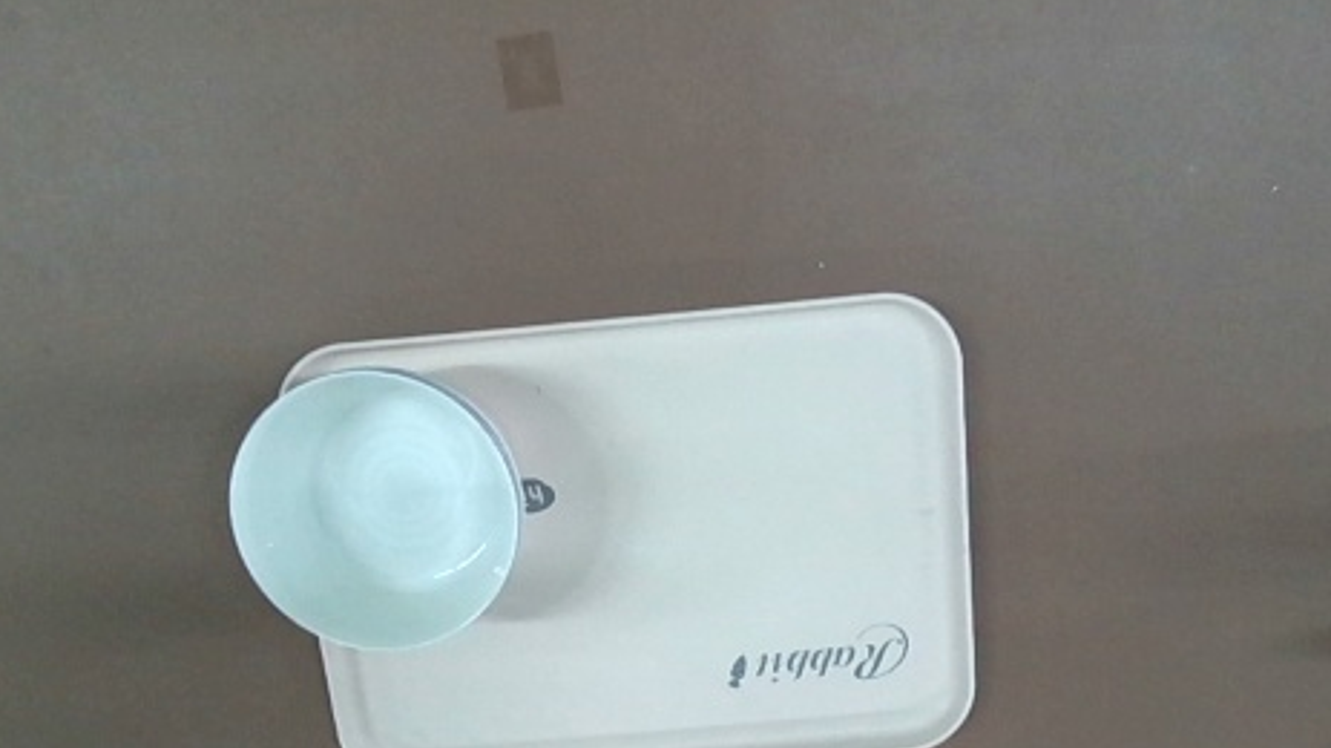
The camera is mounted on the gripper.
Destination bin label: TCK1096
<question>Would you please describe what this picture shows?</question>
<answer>A pale round bowl sits on the left side of a white rectangular tray with dark lettering, on a brownish-grey surface.</answer>
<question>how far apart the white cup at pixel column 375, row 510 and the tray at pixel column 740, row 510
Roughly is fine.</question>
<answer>Approx. 164 mm.</answer>
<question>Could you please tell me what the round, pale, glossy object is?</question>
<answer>A bowl.</answer>
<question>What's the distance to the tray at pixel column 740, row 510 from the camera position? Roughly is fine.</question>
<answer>Approx. 517 mm.</answer>
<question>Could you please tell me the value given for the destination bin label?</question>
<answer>TCK1096</answer>
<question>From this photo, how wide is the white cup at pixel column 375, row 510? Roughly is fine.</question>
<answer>Approx. 118 mm.</answer>
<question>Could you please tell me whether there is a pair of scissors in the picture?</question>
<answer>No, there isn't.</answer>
